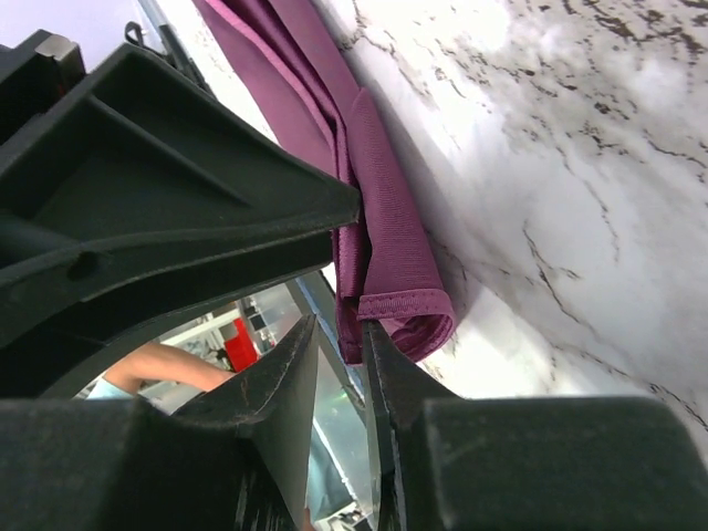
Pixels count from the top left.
Looking at the spot at pixel [302, 144] and the spot at pixel [430, 252], the camera sits closer to the spot at pixel [430, 252].
The camera depth at the spot at pixel [100, 50] is 67.0 cm.
From where the picture was taken, the spot at pixel [388, 187] is about 15.6 cm away.
The spot at pixel [165, 148] sits 11.5 cm from the camera.
Along the camera's viewing axis, the spot at pixel [146, 221] is 11.2 cm out.
